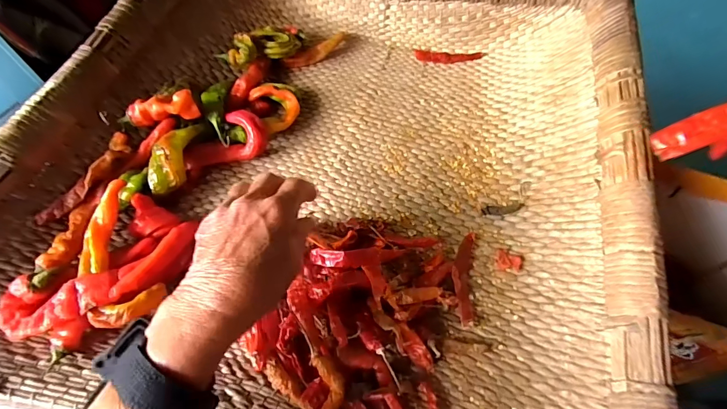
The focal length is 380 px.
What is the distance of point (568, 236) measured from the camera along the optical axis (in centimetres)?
37.3

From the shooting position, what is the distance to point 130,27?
0.443m

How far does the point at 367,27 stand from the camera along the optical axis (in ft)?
1.908

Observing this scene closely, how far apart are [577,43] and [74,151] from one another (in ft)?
1.955

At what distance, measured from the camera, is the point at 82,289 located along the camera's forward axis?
1.066ft

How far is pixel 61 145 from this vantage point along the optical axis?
39.9 centimetres

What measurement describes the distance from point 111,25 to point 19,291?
29.2cm

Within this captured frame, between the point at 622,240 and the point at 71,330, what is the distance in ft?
1.543

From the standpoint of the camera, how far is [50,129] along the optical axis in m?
0.385

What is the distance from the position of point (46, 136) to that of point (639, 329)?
560 mm

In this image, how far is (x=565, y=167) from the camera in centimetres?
41.2

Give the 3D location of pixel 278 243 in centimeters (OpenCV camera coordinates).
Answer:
(-5.8, 2.6, 26.1)

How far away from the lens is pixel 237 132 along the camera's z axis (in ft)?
1.505

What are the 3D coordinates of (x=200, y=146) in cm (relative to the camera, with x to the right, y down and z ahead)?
(-18.9, -6.7, 44.6)

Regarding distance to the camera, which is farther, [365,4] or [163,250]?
[365,4]

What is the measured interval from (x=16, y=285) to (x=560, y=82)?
59.3 cm

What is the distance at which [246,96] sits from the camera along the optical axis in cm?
49.2

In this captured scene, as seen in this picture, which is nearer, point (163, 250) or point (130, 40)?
point (163, 250)

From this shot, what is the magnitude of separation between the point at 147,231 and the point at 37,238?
101 millimetres

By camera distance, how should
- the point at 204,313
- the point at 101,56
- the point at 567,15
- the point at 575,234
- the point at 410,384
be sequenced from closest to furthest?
the point at 204,313, the point at 410,384, the point at 575,234, the point at 101,56, the point at 567,15

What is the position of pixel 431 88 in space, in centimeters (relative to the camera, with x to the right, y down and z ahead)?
(9.5, -16.4, 54.3)

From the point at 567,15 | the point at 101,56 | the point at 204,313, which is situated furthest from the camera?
the point at 567,15

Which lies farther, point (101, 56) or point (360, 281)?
point (101, 56)
